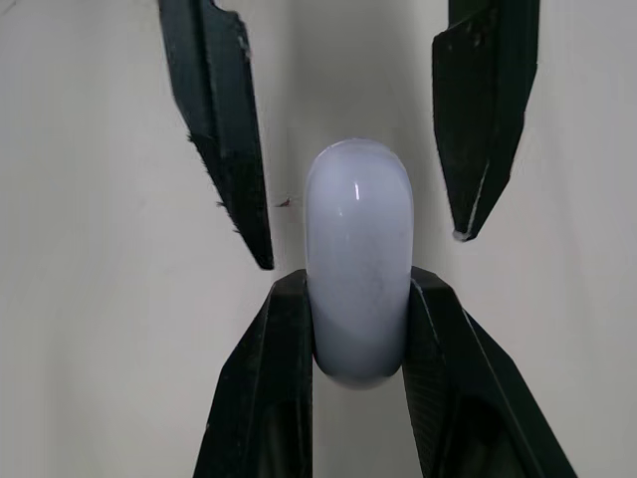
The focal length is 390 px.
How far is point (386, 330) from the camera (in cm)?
7.4
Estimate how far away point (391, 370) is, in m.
0.079
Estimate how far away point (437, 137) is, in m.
0.097
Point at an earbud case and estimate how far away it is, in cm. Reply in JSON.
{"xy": [358, 218], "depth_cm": 7.1}
